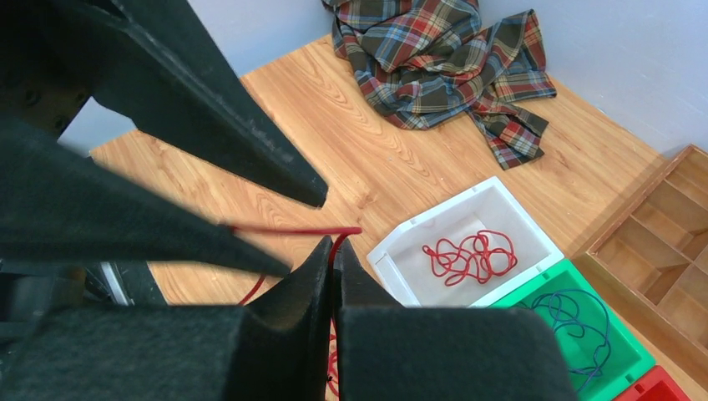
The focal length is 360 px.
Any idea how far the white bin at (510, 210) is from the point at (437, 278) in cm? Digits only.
12.2
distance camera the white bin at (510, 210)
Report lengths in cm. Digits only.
42.3
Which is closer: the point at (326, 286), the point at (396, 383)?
point at (396, 383)
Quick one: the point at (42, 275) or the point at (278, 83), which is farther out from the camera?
point at (278, 83)
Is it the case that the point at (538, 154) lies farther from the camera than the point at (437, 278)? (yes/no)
Yes.
